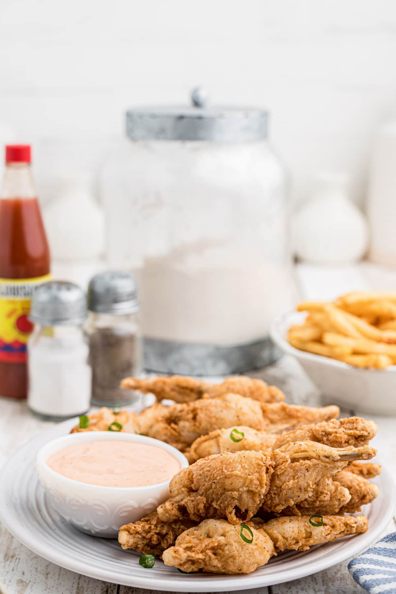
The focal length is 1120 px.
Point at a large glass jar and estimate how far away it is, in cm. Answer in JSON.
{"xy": [200, 235], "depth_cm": 96.9}
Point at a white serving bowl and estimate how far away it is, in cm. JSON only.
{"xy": [98, 498], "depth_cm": 66.1}
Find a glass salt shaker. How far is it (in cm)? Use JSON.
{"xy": [58, 352], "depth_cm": 88.4}
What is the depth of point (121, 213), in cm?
99.2
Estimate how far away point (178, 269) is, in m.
0.968
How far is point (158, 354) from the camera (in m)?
0.990
